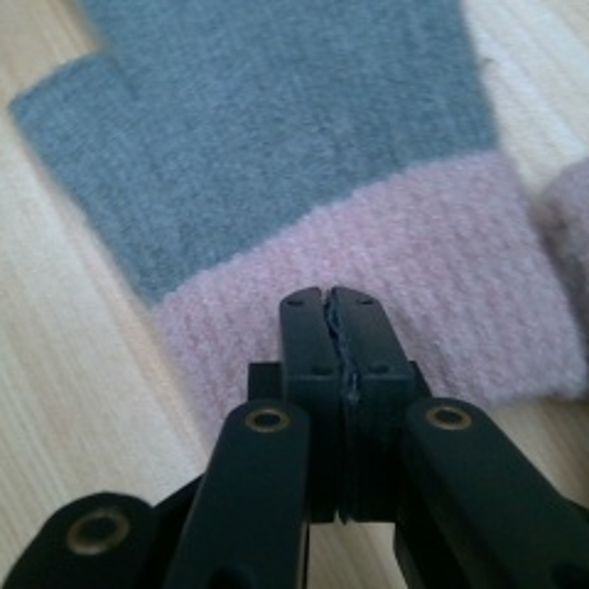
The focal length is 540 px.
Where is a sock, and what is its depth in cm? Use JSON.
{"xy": [273, 155], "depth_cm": 12.4}
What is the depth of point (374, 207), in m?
0.108
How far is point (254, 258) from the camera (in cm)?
11.0
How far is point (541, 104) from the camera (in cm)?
12.1
